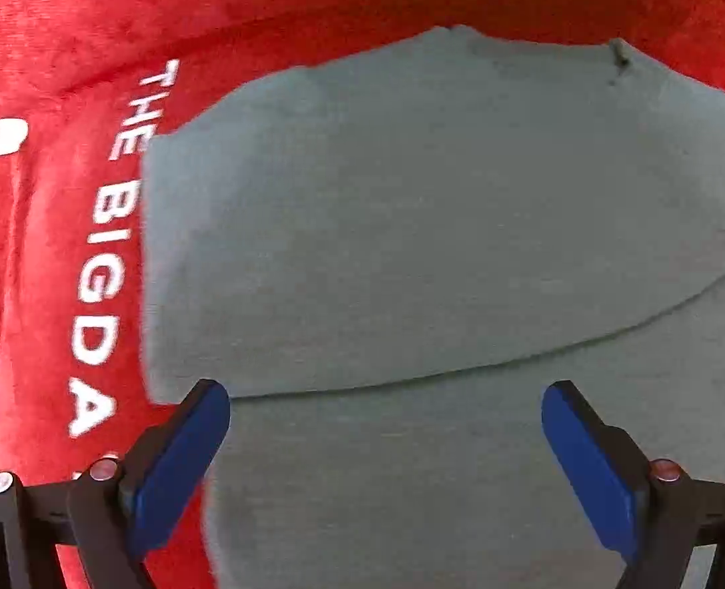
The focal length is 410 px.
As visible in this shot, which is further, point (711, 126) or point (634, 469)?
point (711, 126)

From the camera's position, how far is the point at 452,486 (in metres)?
0.147

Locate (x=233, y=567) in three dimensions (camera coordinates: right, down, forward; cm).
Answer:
(-5.8, 12.2, 14.7)

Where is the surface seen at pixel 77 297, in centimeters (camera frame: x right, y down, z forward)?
(-17.1, 0.5, 20.3)

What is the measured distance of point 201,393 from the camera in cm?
10.3

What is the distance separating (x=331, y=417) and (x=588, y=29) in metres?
0.319

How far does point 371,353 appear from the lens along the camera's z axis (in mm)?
160

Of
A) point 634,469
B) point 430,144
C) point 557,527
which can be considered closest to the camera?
point 634,469

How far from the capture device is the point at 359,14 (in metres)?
0.231

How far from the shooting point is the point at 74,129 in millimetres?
247

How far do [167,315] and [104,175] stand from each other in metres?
0.126

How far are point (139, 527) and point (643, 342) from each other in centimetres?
19.9

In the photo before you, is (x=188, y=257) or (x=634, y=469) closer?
(x=634, y=469)

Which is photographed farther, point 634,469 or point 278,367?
point 278,367

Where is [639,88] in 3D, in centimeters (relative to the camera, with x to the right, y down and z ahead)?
(18.6, -13.6, 20.5)

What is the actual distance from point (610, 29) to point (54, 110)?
467 millimetres

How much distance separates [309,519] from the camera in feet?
0.482

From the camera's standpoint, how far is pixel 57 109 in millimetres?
252

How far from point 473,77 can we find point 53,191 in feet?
0.997

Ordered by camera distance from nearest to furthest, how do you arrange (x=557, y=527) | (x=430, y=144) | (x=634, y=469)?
(x=634, y=469)
(x=557, y=527)
(x=430, y=144)

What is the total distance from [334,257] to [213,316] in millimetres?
59

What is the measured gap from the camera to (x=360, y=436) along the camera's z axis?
15.5cm

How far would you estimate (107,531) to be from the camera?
0.054 m
